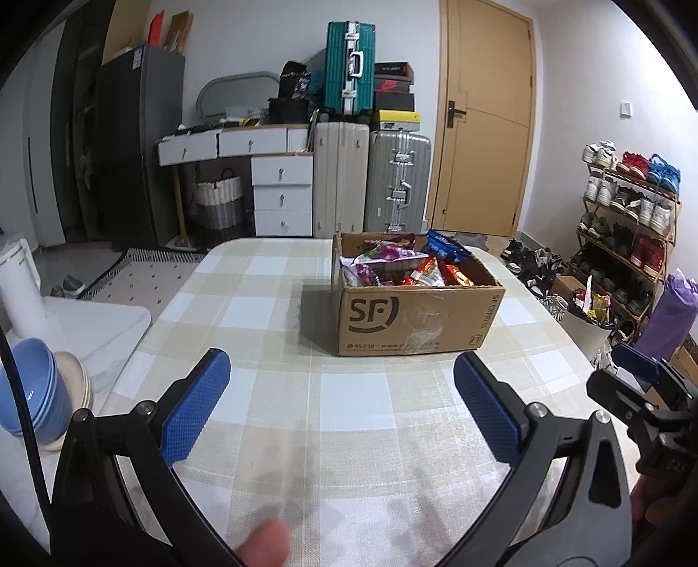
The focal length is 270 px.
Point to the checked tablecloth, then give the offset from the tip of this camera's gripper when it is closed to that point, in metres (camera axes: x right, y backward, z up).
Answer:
[349, 406], offset (0.007, -0.160, -0.123)

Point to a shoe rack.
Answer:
[627,208]

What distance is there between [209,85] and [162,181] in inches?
36.34

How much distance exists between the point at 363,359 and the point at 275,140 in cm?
153.7

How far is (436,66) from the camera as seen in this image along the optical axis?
1570 mm

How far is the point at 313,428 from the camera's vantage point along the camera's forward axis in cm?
26.9

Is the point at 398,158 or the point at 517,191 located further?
the point at 517,191

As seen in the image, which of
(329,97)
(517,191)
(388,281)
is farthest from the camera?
(517,191)

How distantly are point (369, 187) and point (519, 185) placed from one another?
5.611ft

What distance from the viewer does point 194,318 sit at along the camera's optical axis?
40.8 centimetres

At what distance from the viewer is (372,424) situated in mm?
270

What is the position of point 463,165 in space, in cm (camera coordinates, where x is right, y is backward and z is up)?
(104.3, -202.9, 94.0)

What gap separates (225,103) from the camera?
1.736 m

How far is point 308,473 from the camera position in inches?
8.66

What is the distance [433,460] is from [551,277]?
6.118 feet

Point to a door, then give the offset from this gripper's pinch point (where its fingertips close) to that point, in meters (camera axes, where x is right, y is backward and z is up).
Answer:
[488,118], offset (1.261, -1.653, 1.381)

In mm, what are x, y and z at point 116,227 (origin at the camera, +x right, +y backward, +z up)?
(-2102, -1782, 426)

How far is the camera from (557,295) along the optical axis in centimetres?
119.2

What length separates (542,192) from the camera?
197.7 cm

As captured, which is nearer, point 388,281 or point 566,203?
point 388,281
